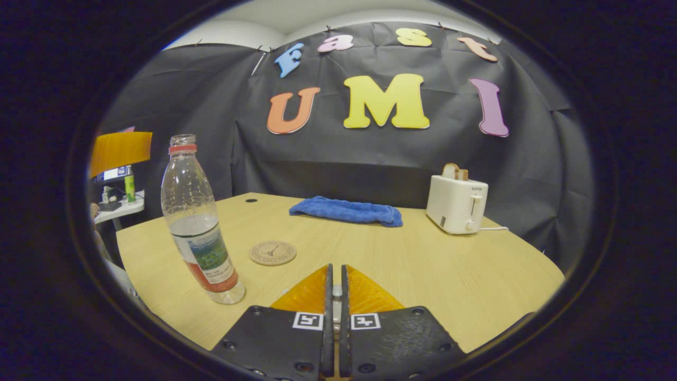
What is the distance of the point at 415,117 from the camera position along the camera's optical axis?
55.6 centimetres

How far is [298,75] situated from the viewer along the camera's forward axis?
756 millimetres

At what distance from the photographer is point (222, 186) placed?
2.978 ft

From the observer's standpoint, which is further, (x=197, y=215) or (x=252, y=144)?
(x=252, y=144)

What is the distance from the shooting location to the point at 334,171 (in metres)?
0.714

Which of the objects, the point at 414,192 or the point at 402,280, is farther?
the point at 414,192

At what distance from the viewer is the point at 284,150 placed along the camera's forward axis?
2.606ft

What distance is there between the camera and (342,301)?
8.7cm

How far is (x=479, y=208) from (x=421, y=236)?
19.0 centimetres

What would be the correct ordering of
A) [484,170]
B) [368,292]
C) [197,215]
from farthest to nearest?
[484,170] → [197,215] → [368,292]

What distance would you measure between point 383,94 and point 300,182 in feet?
1.966

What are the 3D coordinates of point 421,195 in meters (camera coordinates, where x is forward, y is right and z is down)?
(0.612, 0.318, 0.000)

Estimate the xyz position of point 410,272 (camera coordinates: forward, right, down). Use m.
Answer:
(0.241, 0.119, 0.148)

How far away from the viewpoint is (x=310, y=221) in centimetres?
48.7

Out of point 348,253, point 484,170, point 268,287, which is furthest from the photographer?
point 484,170

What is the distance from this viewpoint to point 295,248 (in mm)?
316

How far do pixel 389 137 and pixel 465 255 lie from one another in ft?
1.775

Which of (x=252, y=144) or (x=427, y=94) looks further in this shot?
(x=252, y=144)

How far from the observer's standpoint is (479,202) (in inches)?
13.16

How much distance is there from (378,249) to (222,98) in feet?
4.406

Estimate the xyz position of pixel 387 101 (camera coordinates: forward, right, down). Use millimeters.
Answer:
(593, 198, -449)

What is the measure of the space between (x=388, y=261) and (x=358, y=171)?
0.469 m

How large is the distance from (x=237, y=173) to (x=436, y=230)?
43.88 inches
